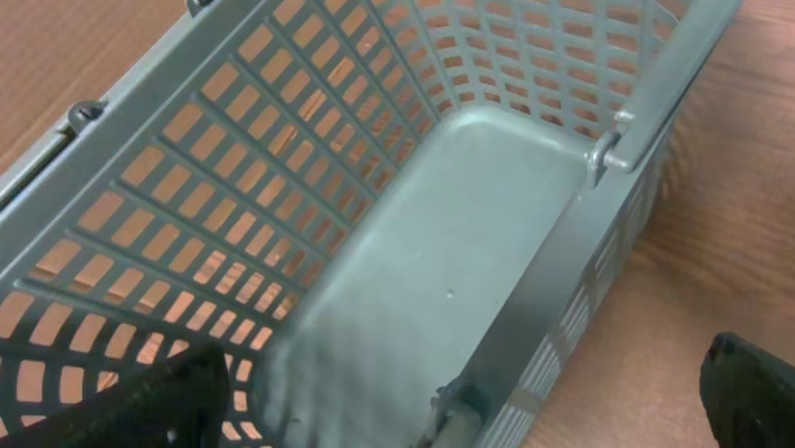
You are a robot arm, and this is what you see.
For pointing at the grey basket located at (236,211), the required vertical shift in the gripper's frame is down.
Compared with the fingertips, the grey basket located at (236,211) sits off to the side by 0.172 m to the left.
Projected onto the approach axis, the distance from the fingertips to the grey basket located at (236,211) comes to 0.262 m.
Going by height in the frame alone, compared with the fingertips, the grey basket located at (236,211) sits higher.
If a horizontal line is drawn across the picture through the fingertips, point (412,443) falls below it.
